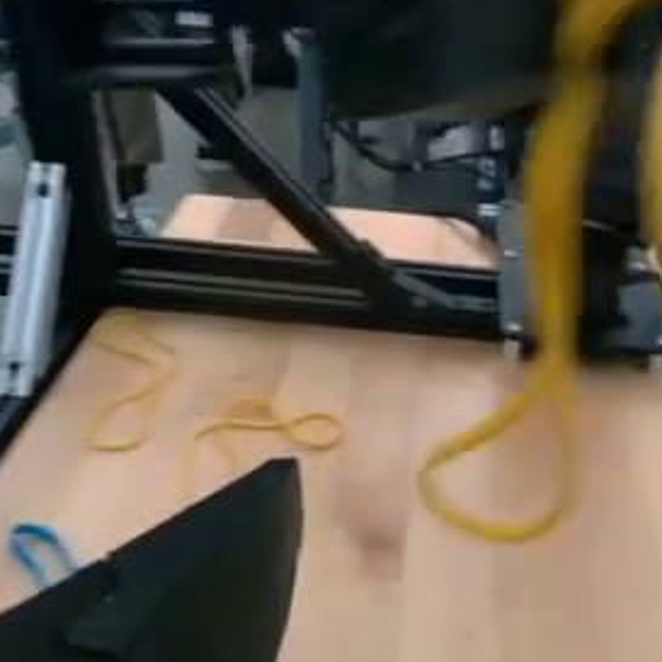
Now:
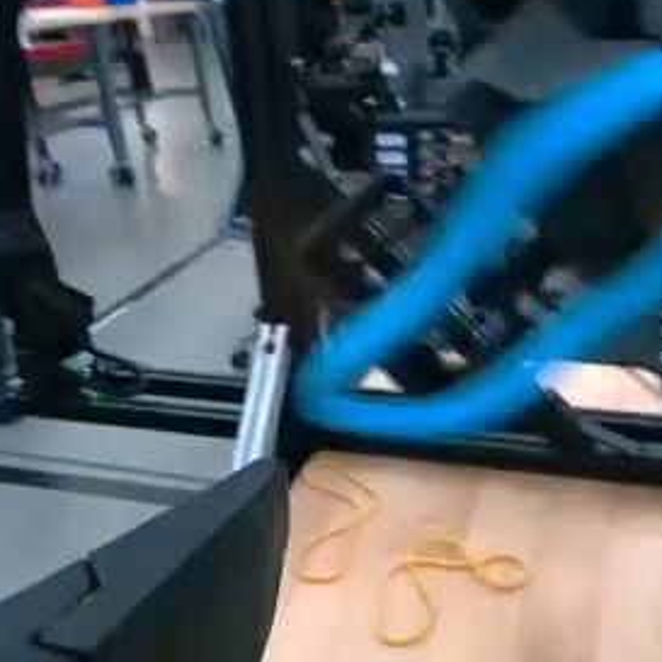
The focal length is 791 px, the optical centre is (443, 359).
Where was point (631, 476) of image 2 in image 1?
[444, 329]
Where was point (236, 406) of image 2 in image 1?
[3, 257]
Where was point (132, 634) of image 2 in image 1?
on the gripper
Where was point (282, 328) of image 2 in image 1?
[57, 168]
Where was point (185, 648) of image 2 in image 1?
on the gripper
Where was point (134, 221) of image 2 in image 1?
out of view
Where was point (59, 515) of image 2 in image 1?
out of view
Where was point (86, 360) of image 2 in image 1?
out of view
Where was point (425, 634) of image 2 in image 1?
hidden
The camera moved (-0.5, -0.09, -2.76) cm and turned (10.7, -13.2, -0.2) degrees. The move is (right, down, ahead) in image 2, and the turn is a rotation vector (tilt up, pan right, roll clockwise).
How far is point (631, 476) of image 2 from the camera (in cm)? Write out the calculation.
Same point in image 1: (444, 329)
Lens distortion: small
With the camera's turn undone = (444, 329) rotated by (-10.7, 13.2, 0.2) degrees = (631, 480)
Parallax in y = 480 - 476 = 4 px, too small to triangulate
Depth by eye ~ 58.3 cm
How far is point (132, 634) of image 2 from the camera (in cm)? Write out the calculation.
Same point in image 1: it moves with the camera, so can't triangulate
Depth by eye ~ 6.3 cm
